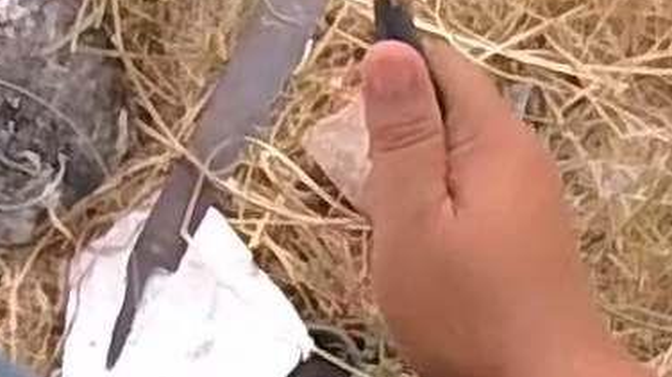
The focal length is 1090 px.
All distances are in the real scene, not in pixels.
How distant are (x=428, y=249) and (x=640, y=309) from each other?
366 millimetres

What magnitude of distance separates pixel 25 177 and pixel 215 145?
11.9cm

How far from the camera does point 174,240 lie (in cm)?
72.6

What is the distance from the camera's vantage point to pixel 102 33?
27.70 inches

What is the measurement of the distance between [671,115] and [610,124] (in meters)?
0.06

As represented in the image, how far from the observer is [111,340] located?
70.7 cm

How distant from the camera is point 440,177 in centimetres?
34.1

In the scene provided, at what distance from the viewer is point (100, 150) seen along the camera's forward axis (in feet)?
2.28

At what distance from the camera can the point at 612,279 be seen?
26.54 inches

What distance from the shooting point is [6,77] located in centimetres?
70.5

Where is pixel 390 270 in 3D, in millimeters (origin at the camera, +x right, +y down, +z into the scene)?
(17, 25, 339)

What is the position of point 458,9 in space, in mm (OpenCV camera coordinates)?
(84, -123, 738)

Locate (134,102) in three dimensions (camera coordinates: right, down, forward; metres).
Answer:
(-0.132, -0.058, 0.737)

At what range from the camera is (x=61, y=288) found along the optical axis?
28.65 inches

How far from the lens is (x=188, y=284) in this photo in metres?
0.71
